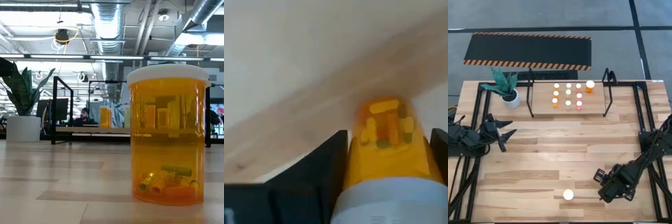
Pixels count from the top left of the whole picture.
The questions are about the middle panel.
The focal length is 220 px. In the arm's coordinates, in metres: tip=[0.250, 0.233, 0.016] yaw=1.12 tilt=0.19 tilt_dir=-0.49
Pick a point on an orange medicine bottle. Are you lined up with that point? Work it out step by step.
Orange medicine bottle: at (384, 131)
Where the gripper would land: (382, 108)
Offset right in the picture ≈ -0.002 m
Offset up in the picture ≈ 0.013 m (as if seen from straight overhead; perspective puts the point's pixel below the landing spot)
Picture right, in the arm's axes = (cos(yaw), sin(yaw)) = (cos(1.12), sin(1.12)) = (0.436, 0.900)
Picture up, in the arm's axes = (-sin(yaw), cos(yaw)) = (-0.900, 0.436)
Move = offset right × picture right + offset up × picture up = -0.002 × (0.436, 0.900) + 0.013 × (-0.900, 0.436) = (-0.013, 0.004) m
Goal = tip + move = (0.250, 0.233) + (-0.013, 0.004) = (0.237, 0.237) m
Length of the move = √((-0.013)² + 0.004²) = 0.014 m
Lined up (within 0.02 m)? 0.014 < 0.02, so yes
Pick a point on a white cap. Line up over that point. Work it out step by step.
White cap: at (398, 202)
Where the gripper would land: (382, 108)
Offset right in the picture ≈ -0.001 m
Offset up in the picture ≈ 0.017 m (as if seen from straight overhead; perspective puts the point's pixel below the landing spot)
Picture right, in the arm's axes = (cos(yaw), sin(yaw)) = (cos(1.12), sin(1.12)) = (0.436, 0.900)
Picture up, in the arm's axes = (-sin(yaw), cos(yaw)) = (-0.900, 0.436)
Move = offset right × picture right + offset up × picture up = -0.001 × (0.436, 0.900) + 0.017 × (-0.900, 0.436) = (-0.016, 0.007) m
Goal = tip + move = (0.250, 0.233) + (-0.016, 0.007) = (0.234, 0.240) m
Length of the move = √((-0.016)² + 0.007²) = 0.017 m
Lined up before the move (within 0.02 m)? 0.017 < 0.02, so yes
